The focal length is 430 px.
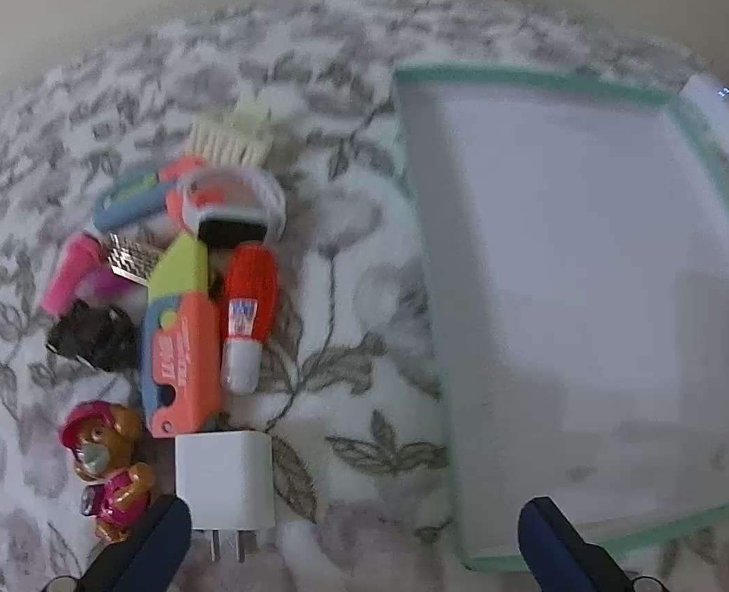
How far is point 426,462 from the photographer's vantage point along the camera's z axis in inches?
7.00

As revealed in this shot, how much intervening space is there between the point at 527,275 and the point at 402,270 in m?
0.07

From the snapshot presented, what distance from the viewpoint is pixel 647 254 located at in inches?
8.57

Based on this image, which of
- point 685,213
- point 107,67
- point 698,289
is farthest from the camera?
point 107,67

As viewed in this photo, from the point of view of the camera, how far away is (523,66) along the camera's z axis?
12.21 inches

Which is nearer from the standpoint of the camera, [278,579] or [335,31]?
[278,579]

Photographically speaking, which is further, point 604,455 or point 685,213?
point 685,213

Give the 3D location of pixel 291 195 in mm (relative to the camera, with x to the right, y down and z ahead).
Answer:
(-44, -63, 254)

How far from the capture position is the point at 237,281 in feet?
0.67

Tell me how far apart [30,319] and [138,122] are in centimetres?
19.2

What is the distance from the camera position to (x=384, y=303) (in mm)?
215

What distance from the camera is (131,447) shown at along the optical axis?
0.565ft

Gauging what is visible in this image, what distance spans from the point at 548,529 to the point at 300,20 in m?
0.46

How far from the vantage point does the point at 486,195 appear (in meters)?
0.24

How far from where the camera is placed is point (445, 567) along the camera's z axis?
0.15 meters

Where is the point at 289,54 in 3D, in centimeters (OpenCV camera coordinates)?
(-6.4, -22.2, 33.5)

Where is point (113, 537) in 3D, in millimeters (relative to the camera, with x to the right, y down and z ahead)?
(-121, 109, 151)

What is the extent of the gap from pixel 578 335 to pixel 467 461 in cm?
8.7

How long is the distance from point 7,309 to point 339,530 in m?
0.29

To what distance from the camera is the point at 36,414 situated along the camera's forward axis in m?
0.20

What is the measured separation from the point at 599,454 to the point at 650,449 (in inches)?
1.25

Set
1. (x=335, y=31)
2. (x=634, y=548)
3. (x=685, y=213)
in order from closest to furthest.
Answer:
(x=634, y=548) → (x=685, y=213) → (x=335, y=31)

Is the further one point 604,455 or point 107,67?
point 107,67
